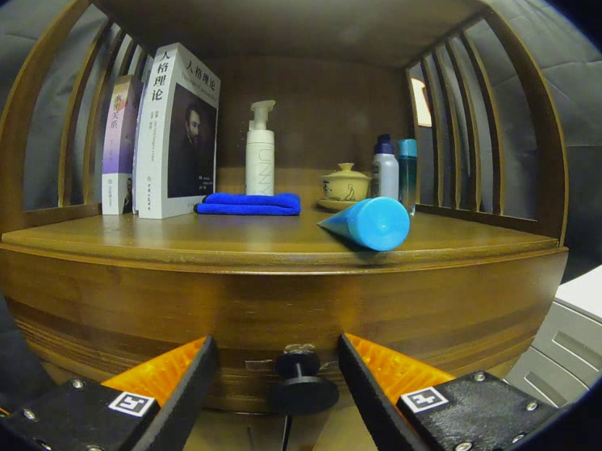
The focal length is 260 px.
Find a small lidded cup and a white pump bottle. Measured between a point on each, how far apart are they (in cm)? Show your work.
Small lidded cup: pixel (346, 183), depth ≈ 36.4 cm
White pump bottle: pixel (259, 153), depth ≈ 37.9 cm
Difference across the image ≈ 13.7 cm
Depth difference = 37.9 − 36.4 = 1.5 cm
Distance = √(difference across the image² + depth difference²) = √(13.7² + 1.5²) = 13.8 cm
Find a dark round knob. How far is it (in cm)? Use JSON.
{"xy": [303, 389], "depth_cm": 10.7}
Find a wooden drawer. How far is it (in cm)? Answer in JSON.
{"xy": [265, 322], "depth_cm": 13.7}
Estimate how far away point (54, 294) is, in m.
0.136
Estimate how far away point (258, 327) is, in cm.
13.8
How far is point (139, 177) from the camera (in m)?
0.281
